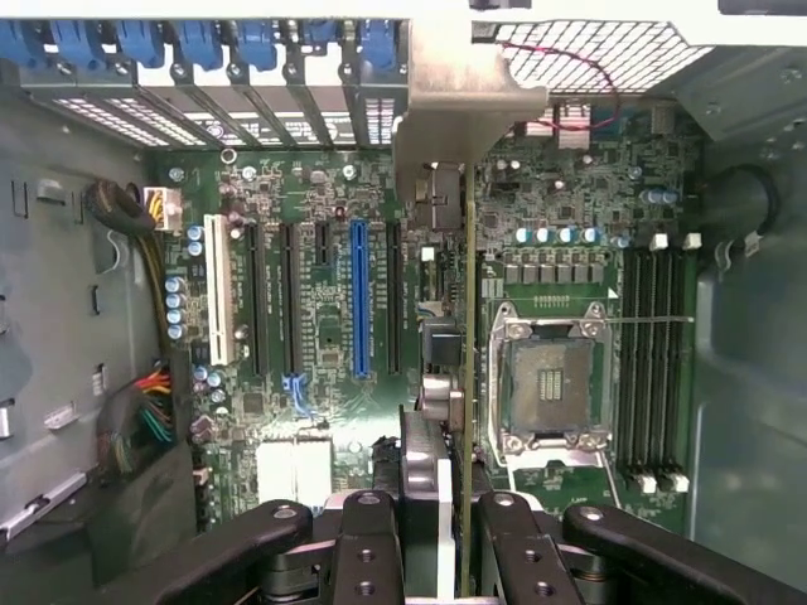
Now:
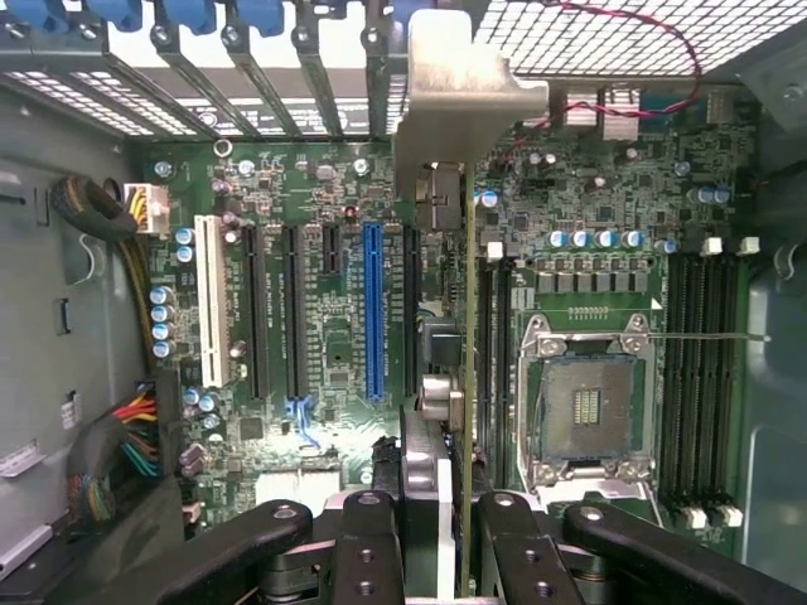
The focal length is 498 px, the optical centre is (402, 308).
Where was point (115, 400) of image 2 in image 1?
[136, 373]
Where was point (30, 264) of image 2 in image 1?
[69, 255]
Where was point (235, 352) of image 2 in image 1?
[238, 334]
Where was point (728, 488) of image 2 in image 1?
[677, 457]
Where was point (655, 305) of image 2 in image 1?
[611, 294]
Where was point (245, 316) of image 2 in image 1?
[247, 304]
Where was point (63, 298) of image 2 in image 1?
[94, 285]
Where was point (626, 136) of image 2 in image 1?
[578, 145]
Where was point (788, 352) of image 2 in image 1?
[726, 335]
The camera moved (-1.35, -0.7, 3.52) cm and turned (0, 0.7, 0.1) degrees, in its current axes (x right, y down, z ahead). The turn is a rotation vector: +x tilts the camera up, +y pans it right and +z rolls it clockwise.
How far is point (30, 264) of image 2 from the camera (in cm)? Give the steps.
In image 1: (69, 255)
Lens distortion: small
Corrected for the turn = (69, 255) rotated by (0, -0.7, -0.1) degrees = (60, 255)
Disparity in x = 60 - 30 = 30 px
Pixels from centre = 60 - 402 = -342 px
Depth = (focal length × move right - pixels from centre × move ahead) / disparity = (498 × (-1.35) - (-342) × 3.52) / 30 = (-672.3 - (-1203.84)) / 30 = 531.54 / 30 = 17.7 cm
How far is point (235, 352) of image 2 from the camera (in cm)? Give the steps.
In image 1: (238, 334)
Lens distortion: small
Corrected for the turn = (238, 334) rotated by (0, -0.7, -0.1) degrees = (231, 334)
Disparity in y = 334 - 352 = -18 px
Pixels from centre = 334 - 308 = 26 px
Depth = (focal length × move down - pixels from centre × move ahead) / disparity = (498 × (-0.7) - 26 × 3.52) / (-18) = (-348.6 - 91.52) / (-18) = -440.12 / (-18) = 24.5 cm
